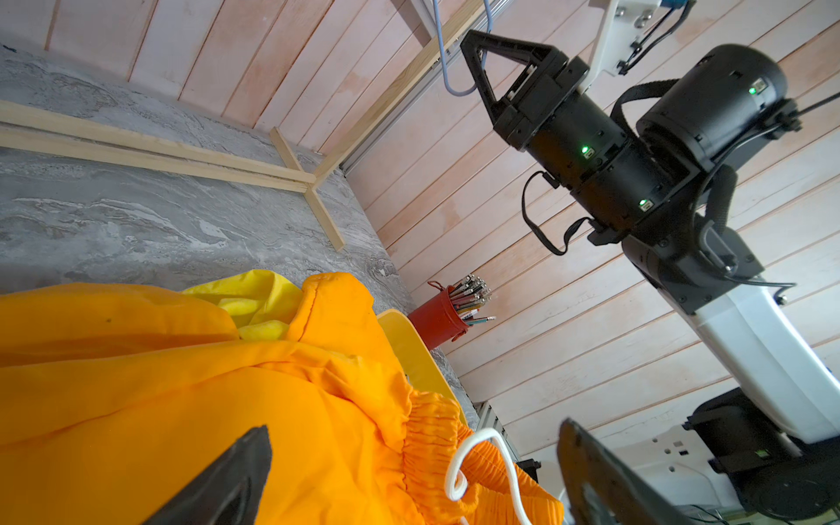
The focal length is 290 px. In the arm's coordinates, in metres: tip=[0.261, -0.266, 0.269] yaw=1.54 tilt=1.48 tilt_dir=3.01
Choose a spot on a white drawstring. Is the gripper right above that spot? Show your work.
White drawstring: at (497, 440)
Spot straight below the gripper: below the picture
Offset right in the picture ≈ 0.092 m
Offset up in the picture ≈ 0.039 m
Picture right, in the arm's axes = (cos(yaw), sin(yaw)) = (cos(1.54), sin(1.54)) = (0.031, 1.000)
Picture up, in the arm's axes = (-sin(yaw), cos(yaw)) = (-1.000, 0.031)
Move = offset right × picture right + offset up × picture up = 0.092 × (0.031, 1.000) + 0.039 × (-1.000, 0.031) = (-0.036, 0.093) m
Target = tip + move = (0.261, -0.266) + (-0.036, 0.093) = (0.225, -0.173) m
Distance to move = √((-0.036)² + 0.093²) = 0.100 m
Lined up (within 0.02 m)? 0.100 ≥ 0.02, so no
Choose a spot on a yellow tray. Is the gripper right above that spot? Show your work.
Yellow tray: at (424, 374)
Spot straight below the gripper: below the picture
Offset right in the picture ≈ 0.265 m
Offset up in the picture ≈ 0.280 m
Picture right, in the arm's axes = (cos(yaw), sin(yaw)) = (cos(1.54), sin(1.54)) = (0.031, 1.000)
Picture up, in the arm's axes = (-sin(yaw), cos(yaw)) = (-1.000, 0.031)
Move = offset right × picture right + offset up × picture up = 0.265 × (0.031, 1.000) + 0.280 × (-1.000, 0.031) = (-0.272, 0.274) m
Target = tip + move = (0.261, -0.266) + (-0.272, 0.274) = (-0.011, 0.008) m
Distance to move = √((-0.272)² + 0.274²) = 0.386 m
Lined up (within 0.02 m)? 0.386 ≥ 0.02, so no
